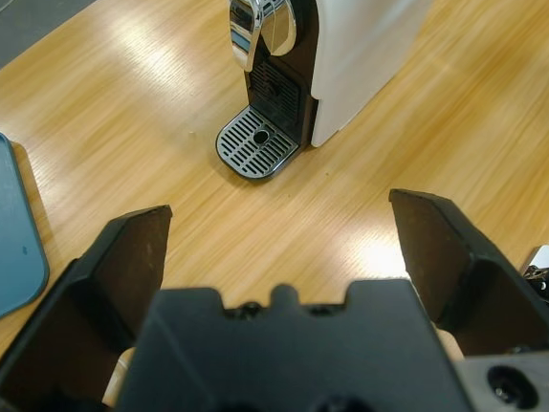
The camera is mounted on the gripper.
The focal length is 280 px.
Question: Need depth of the spot at x=361, y=396 from the camera. Use millimeters.
Answer: 39

Question: i need the depth for the spot at x=172, y=41
Use millimeters.
Answer: 426

Question: Which sits further from the lens, the grate at x=258, y=145 or the spot at x=75, y=357?
Answer: grate at x=258, y=145

Question: Straight-line distance, the spot at x=75, y=357 to the grate at x=258, y=145 (millimeters)?
Answer: 297

Question: Checking: how far is the spot at x=157, y=177 from my camera right now (millimeters)?
Answer: 356

Question: For this image, determine the depth of the spot at x=518, y=283. Use millimeters.
Answer: 65

Question: Does the spot at x=484, y=276 fall at a range of less than 100 mm from the camera?
Answer: Yes.

Question: 33 mm — is the spot at x=479, y=262 closer than that to the camera?
Answer: No.

